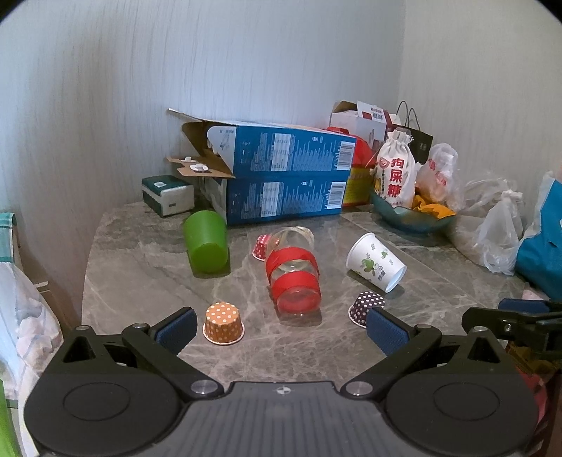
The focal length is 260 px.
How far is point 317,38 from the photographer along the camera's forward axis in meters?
0.630

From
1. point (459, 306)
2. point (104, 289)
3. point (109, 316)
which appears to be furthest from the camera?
point (459, 306)

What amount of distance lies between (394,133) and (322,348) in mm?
533

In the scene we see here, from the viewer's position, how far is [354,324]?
31.5 cm

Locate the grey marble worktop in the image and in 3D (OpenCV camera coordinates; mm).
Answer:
(148, 267), at (-208, 30, 373)

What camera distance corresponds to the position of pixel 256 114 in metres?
0.678

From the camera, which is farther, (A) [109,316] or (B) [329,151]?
(B) [329,151]

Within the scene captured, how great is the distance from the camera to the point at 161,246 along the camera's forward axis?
43.0cm

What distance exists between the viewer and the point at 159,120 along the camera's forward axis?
54.8cm

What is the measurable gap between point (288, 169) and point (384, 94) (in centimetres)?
72.1

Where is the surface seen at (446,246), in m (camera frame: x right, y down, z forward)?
(0.416, -0.006, 0.563)

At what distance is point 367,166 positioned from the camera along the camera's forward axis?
669mm

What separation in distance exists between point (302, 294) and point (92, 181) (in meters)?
0.590

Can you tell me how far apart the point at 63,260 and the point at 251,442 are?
787 millimetres

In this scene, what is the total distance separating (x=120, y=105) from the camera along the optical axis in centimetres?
47.3

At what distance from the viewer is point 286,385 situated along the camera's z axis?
6.1 cm

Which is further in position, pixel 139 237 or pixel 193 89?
pixel 193 89

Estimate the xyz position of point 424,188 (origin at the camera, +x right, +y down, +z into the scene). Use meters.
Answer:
(0.371, -0.153, 0.589)
